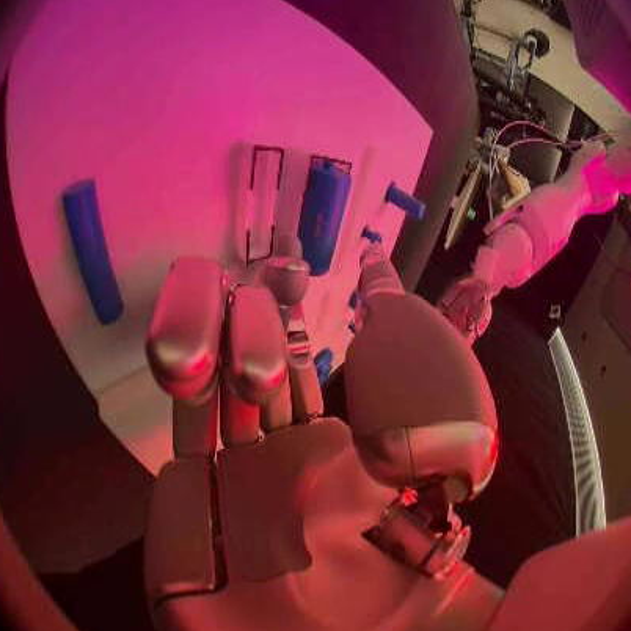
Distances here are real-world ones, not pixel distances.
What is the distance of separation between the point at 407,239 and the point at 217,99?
0.377 metres

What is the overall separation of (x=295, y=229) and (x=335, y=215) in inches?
1.13

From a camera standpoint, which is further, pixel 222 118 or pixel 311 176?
pixel 311 176

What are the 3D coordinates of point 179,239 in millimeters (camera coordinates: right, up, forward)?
(-73, 31, 96)

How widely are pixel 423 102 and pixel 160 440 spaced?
405 millimetres

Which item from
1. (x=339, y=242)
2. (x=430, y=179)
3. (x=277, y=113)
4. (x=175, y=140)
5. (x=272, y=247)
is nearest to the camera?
(x=175, y=140)

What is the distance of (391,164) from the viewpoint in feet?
0.652

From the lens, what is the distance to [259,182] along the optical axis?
105 millimetres

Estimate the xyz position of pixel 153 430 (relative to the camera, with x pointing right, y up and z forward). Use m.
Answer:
(-0.137, -0.080, 0.139)

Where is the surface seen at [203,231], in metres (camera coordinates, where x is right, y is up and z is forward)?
(-0.063, 0.037, 0.105)

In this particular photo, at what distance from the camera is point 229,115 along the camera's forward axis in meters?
0.081

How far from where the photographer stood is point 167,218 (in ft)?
0.283

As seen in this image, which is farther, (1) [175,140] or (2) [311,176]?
(2) [311,176]

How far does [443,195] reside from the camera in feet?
1.418

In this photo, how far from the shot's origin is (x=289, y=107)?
99mm

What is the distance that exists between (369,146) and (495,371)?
5.948 ft

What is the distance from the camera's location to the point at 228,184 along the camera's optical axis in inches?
3.98

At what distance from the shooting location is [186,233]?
0.097 metres

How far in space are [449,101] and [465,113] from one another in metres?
0.145

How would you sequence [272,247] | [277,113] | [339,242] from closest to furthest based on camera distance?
[277,113]
[272,247]
[339,242]

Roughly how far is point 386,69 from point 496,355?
1.993 meters

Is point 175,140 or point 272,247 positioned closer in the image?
point 175,140

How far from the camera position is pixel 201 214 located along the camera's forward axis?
0.324 ft
